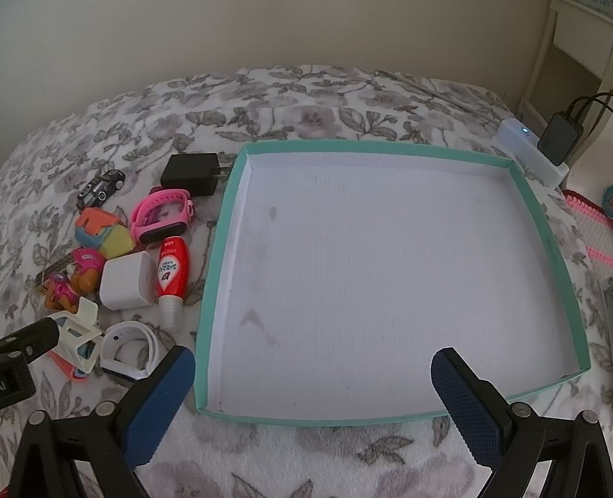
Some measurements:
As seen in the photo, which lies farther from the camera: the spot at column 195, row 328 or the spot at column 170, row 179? The spot at column 170, row 179
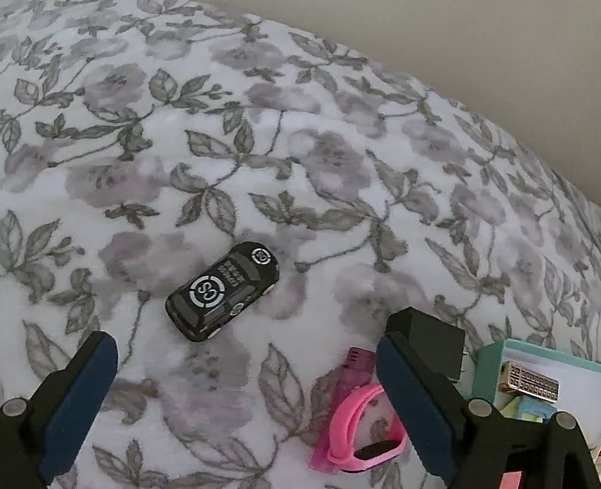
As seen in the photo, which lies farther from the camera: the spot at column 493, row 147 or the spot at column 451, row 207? The spot at column 493, row 147
